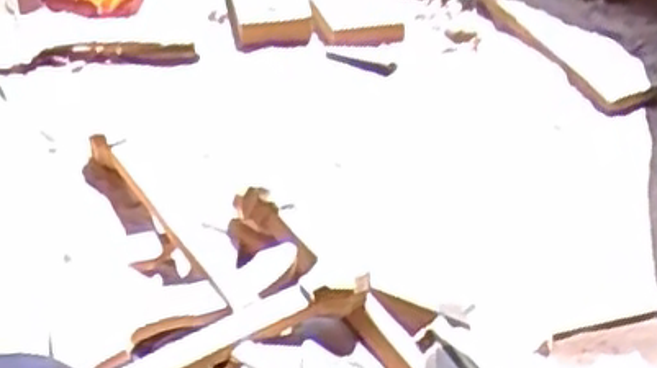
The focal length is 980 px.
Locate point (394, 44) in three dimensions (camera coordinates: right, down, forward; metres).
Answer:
(0.087, -0.185, 1.309)

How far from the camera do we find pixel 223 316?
33.50 inches

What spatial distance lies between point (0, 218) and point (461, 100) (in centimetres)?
60.6

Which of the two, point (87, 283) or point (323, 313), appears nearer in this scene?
point (323, 313)

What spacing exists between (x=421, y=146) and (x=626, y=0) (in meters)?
0.35

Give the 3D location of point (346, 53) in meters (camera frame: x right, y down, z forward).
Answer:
(0.024, -0.173, 1.300)

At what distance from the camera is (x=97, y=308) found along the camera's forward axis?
0.98m

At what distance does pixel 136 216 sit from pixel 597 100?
59.2 centimetres

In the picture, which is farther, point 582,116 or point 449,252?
point 449,252

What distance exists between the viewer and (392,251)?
5.075 ft

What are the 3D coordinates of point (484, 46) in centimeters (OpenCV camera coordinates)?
(20.4, -18.0, 128.9)

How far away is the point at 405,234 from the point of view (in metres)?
1.51

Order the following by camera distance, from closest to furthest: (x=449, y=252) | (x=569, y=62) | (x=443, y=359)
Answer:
(x=443, y=359) < (x=569, y=62) < (x=449, y=252)

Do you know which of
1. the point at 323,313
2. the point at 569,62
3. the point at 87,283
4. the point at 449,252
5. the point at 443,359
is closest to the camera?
the point at 443,359

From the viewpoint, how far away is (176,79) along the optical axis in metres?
1.25

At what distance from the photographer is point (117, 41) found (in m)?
1.25

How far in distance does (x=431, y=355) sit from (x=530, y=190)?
710mm

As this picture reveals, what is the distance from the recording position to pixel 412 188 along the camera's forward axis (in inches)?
56.82

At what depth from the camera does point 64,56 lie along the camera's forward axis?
1230mm

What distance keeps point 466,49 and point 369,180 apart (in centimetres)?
26.1

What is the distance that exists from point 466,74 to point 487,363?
1.943 ft

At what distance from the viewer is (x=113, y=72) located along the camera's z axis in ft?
3.96

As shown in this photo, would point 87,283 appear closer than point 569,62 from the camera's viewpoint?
Yes
